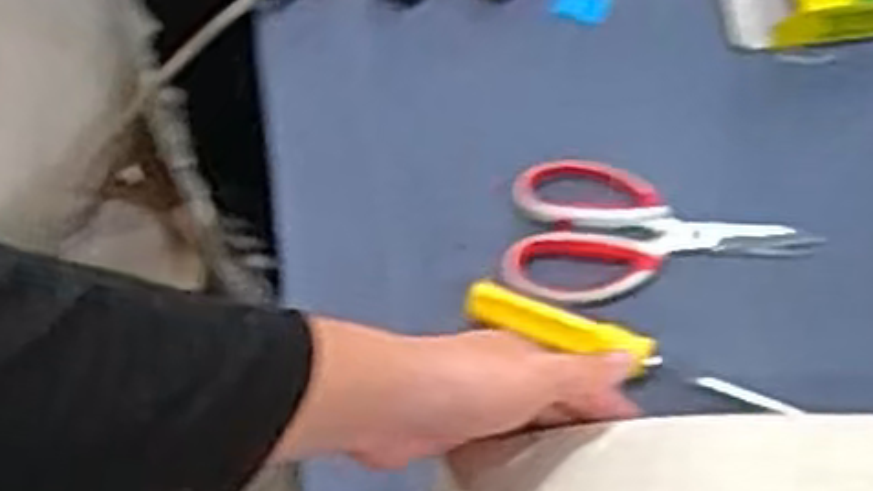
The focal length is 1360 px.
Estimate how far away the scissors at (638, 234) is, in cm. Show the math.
Edge pixels: (533, 164), (797, 255)
True size across the view ≈ 17.2 cm
Apparent size = √((797 − 533)² + (255 − 164)²) = 279 px
Depth = focal length × true size / apparent size = 1360 × 17.2 / 279 = 83.8 cm
